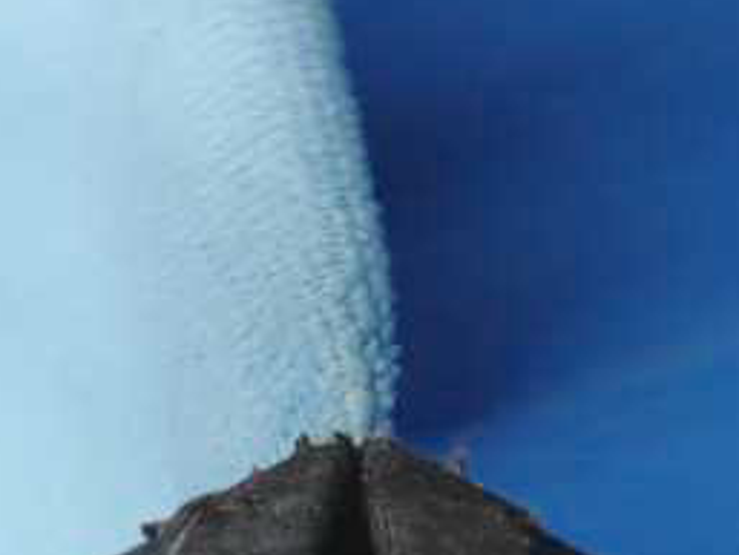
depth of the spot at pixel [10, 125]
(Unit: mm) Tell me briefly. From where the picture was taken, the spot at pixel [10, 125] is about 304 mm away.
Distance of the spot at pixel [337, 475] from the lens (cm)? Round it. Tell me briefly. From the lens, the spot at pixel [337, 475] is about 15 cm away.
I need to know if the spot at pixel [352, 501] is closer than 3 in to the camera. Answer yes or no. No
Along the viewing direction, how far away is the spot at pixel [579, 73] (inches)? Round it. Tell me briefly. Looking through the camera, the spot at pixel [579, 73] is about 13 in away.
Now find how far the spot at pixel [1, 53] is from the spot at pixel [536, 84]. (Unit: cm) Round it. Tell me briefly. distance from the spot at pixel [536, 84] to the spot at pixel [1, 53] is roughly 9 cm
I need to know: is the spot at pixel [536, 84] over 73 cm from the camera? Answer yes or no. No
